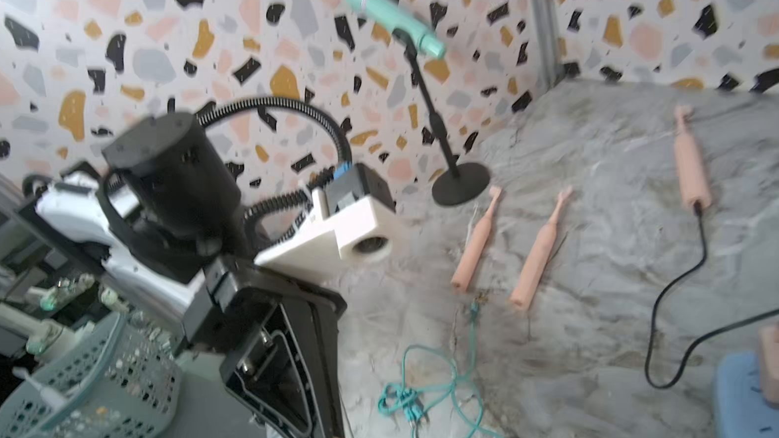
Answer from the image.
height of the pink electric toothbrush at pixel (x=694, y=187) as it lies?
22 mm
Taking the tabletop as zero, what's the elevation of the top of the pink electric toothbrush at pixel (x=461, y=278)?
20 mm
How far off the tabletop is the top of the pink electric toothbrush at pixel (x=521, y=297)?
21 mm
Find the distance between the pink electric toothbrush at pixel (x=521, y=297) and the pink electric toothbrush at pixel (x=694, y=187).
236 mm
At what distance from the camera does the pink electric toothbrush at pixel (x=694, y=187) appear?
399 mm
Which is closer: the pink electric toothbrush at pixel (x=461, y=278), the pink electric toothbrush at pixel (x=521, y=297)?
The pink electric toothbrush at pixel (x=521, y=297)
